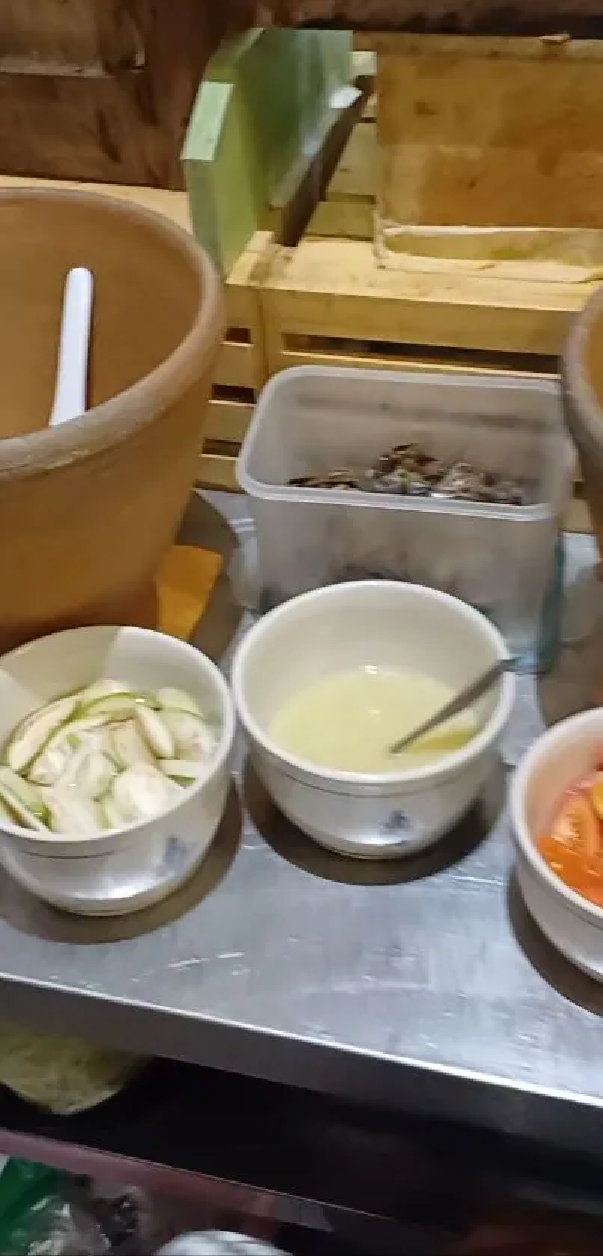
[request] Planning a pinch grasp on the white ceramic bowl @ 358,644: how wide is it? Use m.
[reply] 0.16 m
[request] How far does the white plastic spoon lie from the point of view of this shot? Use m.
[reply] 1.26 m
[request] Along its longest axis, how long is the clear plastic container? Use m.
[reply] 0.20 m
